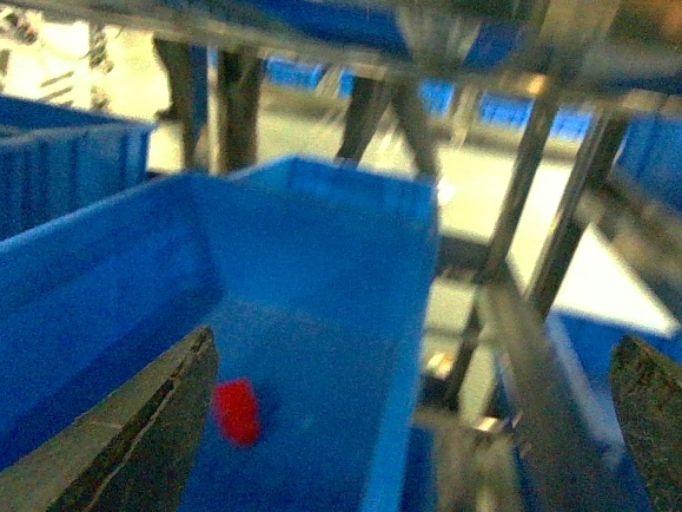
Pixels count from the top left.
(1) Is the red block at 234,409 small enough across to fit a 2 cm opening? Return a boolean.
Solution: False
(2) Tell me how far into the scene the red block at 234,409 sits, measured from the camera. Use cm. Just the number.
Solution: 42.7
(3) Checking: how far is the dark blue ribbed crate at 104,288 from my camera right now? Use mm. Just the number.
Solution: 469
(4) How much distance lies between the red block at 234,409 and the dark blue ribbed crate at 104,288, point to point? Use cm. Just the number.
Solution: 18.3
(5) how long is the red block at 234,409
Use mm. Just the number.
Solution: 59
